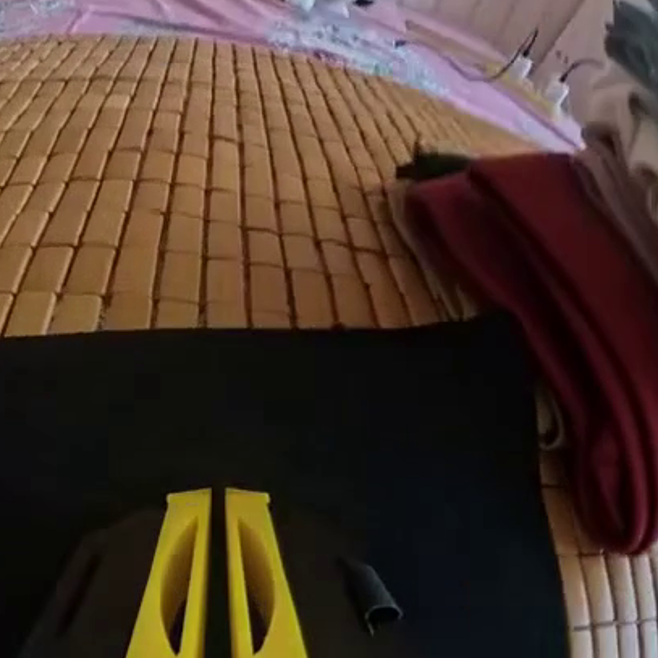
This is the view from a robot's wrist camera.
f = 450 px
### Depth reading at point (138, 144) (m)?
0.379 m

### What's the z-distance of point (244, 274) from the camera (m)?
0.300 m

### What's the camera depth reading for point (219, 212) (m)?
0.339 m

